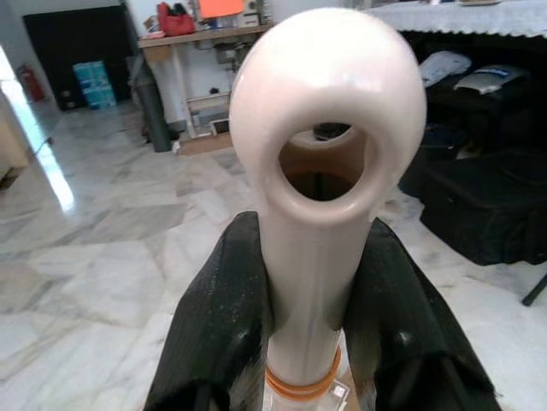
Measure the spot at (465, 280) to the broom handle near (320, 223), straight line. In centimeters, please.
122.4
From where the camera stands, is the broom handle near (320, 223) or the spot at (452, 269) closer?
broom handle near (320, 223)
What depth does the camera see the spot at (297, 285) at? In centimeters, please.
7.0
The spot at (465, 280): less than 60 centimeters from camera?
No.
